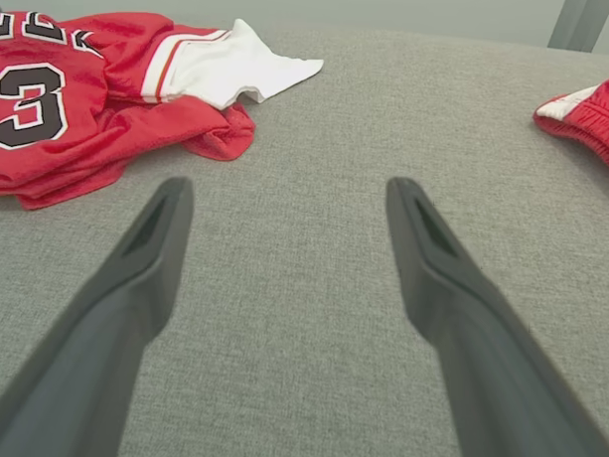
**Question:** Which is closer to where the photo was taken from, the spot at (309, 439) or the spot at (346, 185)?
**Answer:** The spot at (309, 439).

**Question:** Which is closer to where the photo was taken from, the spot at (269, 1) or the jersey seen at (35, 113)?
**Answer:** The jersey seen at (35, 113).

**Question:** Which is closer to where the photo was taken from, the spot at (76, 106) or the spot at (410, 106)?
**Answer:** The spot at (76, 106).

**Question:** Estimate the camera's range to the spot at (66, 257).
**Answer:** About 24.4 centimeters.

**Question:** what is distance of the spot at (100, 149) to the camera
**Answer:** About 27.6 centimeters.

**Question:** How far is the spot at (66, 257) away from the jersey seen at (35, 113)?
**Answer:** About 10.4 centimeters.

